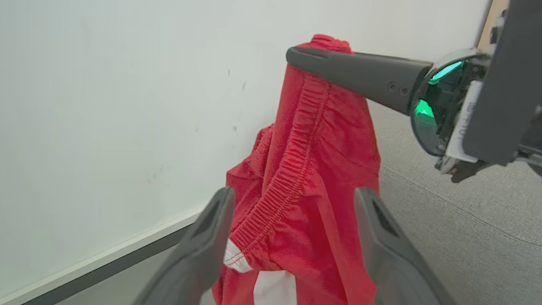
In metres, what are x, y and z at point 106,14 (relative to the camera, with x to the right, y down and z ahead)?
(-0.249, -0.209, 0.493)

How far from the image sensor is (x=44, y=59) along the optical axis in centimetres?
46.3

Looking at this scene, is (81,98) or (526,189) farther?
(81,98)

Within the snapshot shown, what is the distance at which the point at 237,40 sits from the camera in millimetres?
648

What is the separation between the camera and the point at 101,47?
50.4cm

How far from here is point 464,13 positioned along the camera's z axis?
47.34 inches

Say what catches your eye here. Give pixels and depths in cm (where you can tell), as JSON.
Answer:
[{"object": "garment", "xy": [304, 229]}, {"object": "seat", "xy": [485, 242], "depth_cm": 37.3}]

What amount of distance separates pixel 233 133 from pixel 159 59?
0.230m

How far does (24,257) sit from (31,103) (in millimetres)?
281

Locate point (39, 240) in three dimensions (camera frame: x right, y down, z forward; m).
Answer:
(-0.417, 0.158, 0.542)

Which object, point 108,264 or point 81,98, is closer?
point 81,98

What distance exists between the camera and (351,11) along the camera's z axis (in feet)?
2.676

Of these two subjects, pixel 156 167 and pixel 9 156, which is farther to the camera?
pixel 156 167

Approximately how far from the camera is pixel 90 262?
609mm

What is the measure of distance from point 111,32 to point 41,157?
0.228m

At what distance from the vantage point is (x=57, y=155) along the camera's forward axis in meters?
0.517

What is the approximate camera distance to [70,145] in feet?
1.719

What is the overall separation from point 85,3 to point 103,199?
0.332 m
